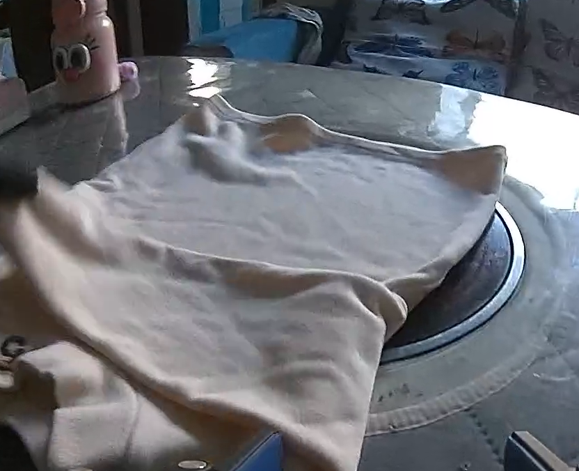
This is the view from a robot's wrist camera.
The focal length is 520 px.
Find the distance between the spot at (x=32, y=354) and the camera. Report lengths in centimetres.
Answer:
It's 20.2 centimetres away.
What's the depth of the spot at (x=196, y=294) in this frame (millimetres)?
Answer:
That's 251 millimetres.
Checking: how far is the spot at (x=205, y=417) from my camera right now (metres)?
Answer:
The spot at (x=205, y=417) sits about 0.184 metres away.
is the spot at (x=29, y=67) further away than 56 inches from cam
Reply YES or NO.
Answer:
YES
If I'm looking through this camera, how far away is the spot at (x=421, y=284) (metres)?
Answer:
Close to 0.245 metres.
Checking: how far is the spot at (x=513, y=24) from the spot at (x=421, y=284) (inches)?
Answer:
approx 65.1 inches
